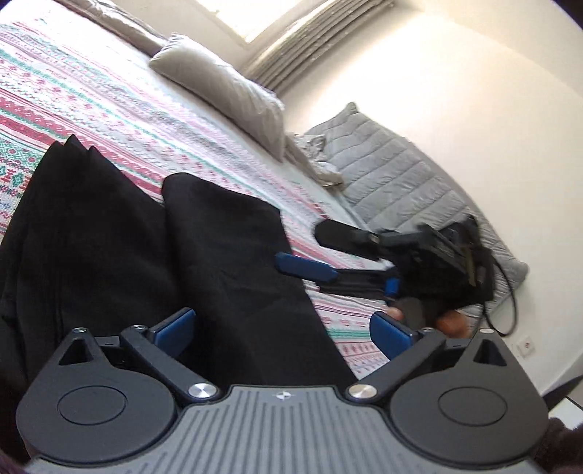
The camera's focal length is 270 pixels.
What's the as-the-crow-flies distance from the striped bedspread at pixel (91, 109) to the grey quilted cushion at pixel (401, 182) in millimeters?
1559 mm
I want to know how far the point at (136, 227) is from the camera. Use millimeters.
188 mm
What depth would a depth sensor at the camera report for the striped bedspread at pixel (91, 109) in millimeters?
263 mm
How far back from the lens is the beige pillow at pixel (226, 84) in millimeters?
840 mm
